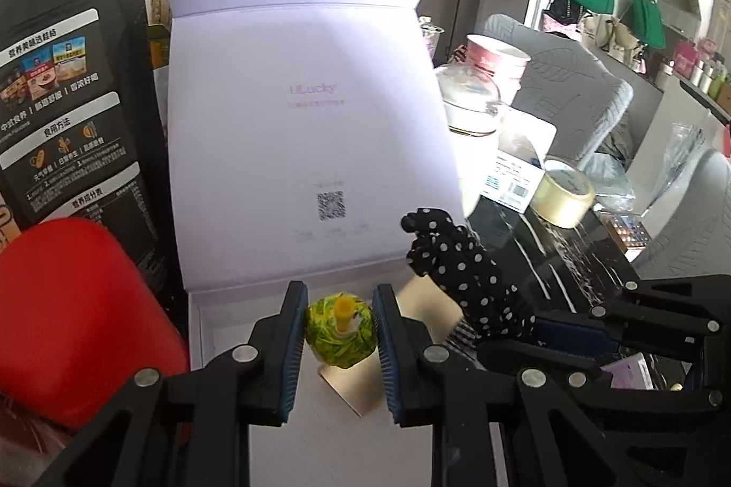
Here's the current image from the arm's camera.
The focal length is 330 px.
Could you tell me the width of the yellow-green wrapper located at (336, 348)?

2.4 centimeters.

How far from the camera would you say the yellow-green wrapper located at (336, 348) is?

9.9 centimeters.

